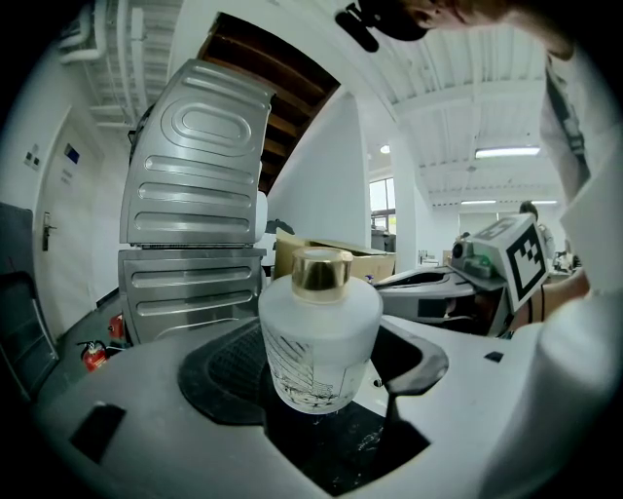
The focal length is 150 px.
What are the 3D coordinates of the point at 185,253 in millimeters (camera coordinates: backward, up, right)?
(-376, -18, -406)

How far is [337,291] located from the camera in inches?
3.09

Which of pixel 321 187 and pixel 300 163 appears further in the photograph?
pixel 300 163

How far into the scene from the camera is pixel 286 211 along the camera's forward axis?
5.693 feet

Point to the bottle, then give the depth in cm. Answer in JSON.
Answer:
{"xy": [318, 335], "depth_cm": 6.5}

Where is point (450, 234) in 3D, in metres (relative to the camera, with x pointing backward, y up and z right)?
(-4.475, 0.531, 5.255)

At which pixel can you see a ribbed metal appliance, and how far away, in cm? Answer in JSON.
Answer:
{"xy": [194, 214], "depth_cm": 38.9}

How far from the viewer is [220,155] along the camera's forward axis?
0.42 m

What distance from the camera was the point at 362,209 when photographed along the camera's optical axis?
3.486ft

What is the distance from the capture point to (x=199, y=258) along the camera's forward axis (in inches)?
16.05

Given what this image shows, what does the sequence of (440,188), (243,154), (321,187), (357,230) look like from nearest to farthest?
1. (243,154)
2. (357,230)
3. (321,187)
4. (440,188)

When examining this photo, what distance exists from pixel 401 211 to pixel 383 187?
19.068 ft

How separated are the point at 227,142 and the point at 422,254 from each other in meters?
6.56

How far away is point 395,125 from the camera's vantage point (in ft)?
4.32

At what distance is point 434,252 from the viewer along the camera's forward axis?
4849 millimetres

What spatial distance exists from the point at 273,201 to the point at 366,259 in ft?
5.69

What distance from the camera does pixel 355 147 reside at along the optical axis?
1070 mm

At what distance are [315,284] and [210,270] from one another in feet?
1.66

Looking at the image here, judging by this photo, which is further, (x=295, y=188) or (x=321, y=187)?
(x=295, y=188)
